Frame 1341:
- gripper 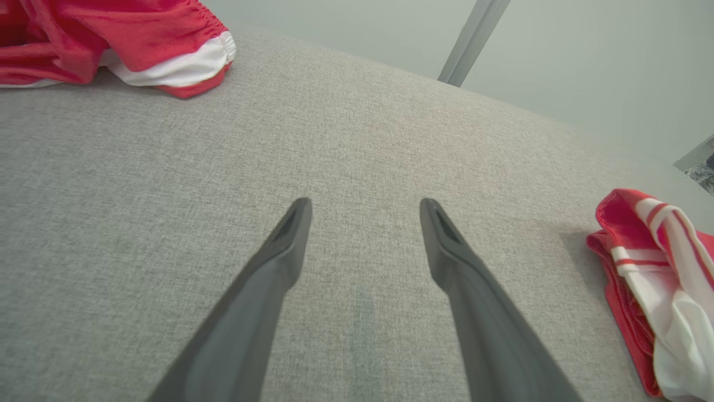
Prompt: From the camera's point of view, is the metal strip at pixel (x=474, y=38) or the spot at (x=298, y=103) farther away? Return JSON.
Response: {"result": "metal strip at pixel (x=474, y=38)"}

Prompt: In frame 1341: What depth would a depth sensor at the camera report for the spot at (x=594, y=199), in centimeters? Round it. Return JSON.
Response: {"result_cm": 26}

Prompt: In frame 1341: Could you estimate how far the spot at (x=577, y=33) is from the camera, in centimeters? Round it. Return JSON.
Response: {"result_cm": 62}

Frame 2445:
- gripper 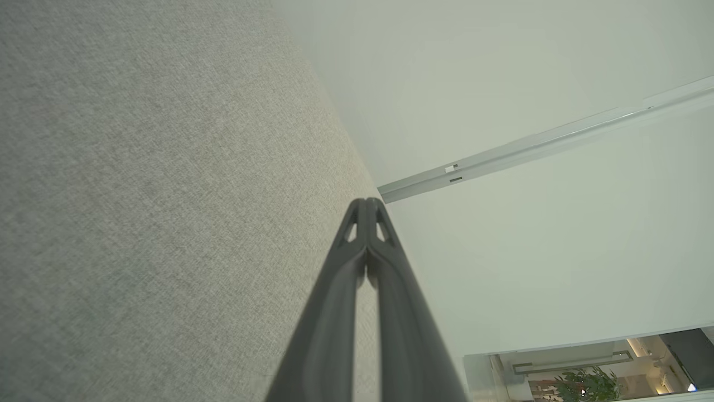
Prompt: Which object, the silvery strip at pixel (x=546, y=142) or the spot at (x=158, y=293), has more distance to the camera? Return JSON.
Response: {"result": "silvery strip at pixel (x=546, y=142)"}

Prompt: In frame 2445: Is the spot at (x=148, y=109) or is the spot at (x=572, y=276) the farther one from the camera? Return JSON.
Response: {"result": "spot at (x=572, y=276)"}

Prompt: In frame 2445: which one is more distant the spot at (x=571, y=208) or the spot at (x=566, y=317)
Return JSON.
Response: {"result": "spot at (x=566, y=317)"}

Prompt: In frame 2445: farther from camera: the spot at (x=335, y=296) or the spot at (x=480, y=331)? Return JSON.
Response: {"result": "spot at (x=480, y=331)"}

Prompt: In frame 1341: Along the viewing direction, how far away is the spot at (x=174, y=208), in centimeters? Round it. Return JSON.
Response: {"result_cm": 14}

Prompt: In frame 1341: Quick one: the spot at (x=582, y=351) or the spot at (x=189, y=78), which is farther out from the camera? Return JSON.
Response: {"result": "spot at (x=189, y=78)"}

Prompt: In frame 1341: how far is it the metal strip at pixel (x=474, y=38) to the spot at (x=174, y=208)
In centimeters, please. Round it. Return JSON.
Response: {"result_cm": 72}

